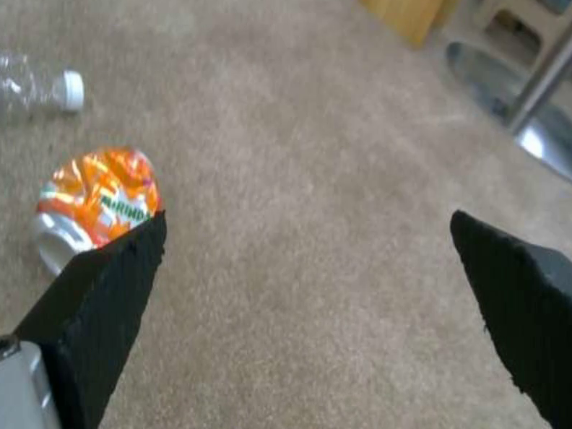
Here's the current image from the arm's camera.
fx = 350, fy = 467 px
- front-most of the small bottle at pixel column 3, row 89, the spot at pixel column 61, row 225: The spot at pixel column 61, row 225.
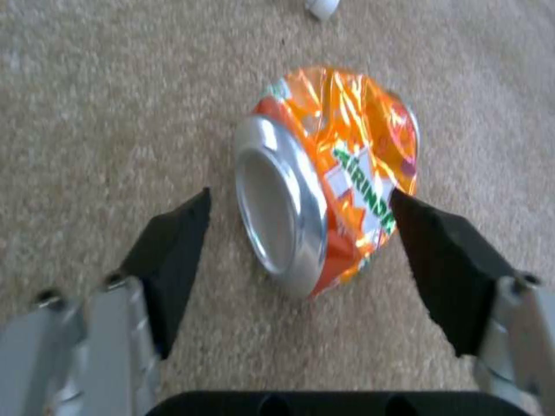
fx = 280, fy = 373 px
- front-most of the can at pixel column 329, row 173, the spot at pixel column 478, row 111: The can at pixel column 329, row 173.
